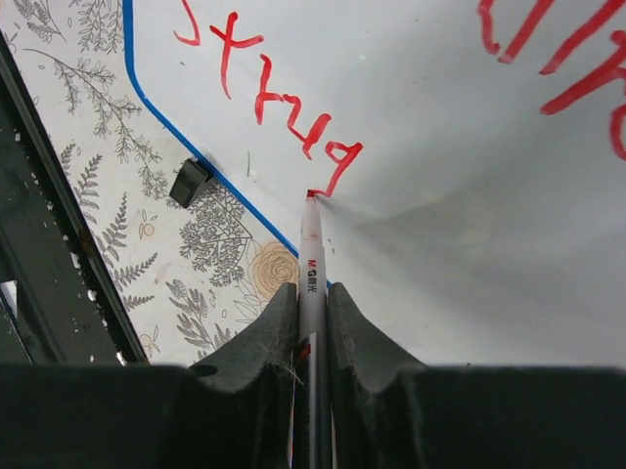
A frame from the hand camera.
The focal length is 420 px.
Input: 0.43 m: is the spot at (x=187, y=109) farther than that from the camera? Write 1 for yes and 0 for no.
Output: 0
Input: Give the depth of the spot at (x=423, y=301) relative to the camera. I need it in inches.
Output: The spot at (x=423, y=301) sits about 7.3 in away.
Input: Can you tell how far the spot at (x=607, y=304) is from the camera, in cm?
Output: It's roughly 12.8 cm from the lens.
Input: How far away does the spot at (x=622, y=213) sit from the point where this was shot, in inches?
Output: Approximately 4.3 in.
